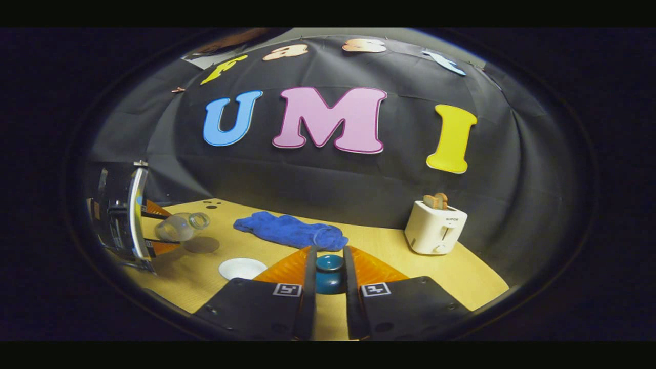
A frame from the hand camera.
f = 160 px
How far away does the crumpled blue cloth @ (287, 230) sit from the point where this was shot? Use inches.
about 17.6 inches

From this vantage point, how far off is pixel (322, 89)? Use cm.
about 41.7 centimetres

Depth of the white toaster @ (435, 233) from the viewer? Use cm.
about 32.7 centimetres

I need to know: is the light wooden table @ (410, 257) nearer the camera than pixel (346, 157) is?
yes

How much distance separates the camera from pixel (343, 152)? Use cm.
about 49.3 centimetres

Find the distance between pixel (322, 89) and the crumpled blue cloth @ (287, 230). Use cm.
about 56.0 centimetres

